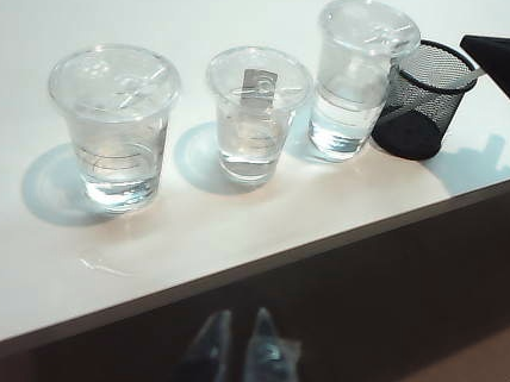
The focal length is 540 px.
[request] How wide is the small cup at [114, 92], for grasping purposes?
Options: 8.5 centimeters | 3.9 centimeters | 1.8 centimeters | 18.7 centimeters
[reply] 8.5 centimeters
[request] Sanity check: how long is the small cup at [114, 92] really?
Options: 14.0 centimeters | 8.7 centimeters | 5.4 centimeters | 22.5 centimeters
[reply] 14.0 centimeters
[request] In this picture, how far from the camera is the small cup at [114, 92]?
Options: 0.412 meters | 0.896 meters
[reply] 0.412 meters
